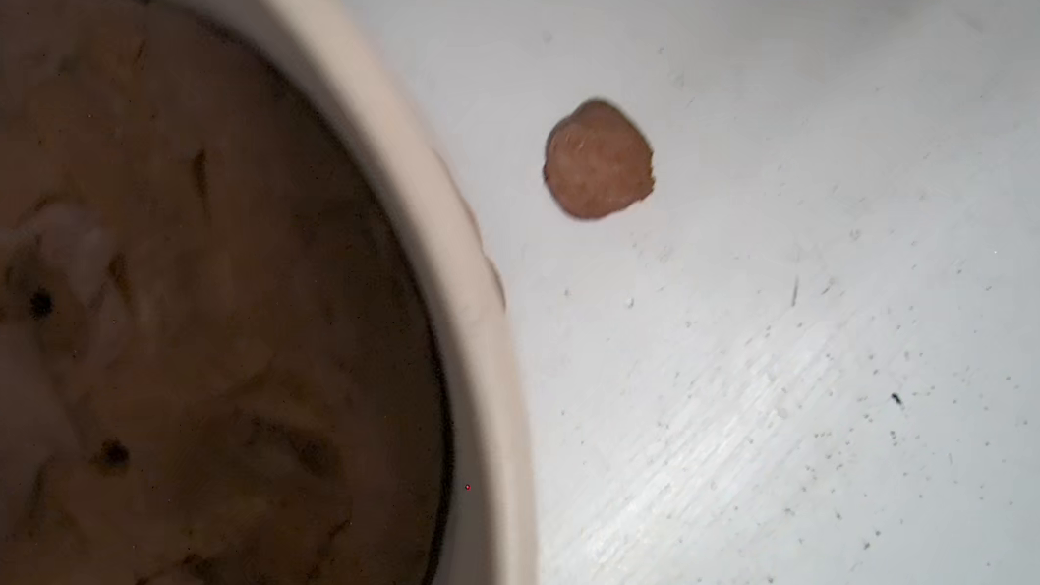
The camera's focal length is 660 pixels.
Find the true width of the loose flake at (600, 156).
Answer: 4.2 centimeters
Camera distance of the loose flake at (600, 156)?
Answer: 24.9 centimeters
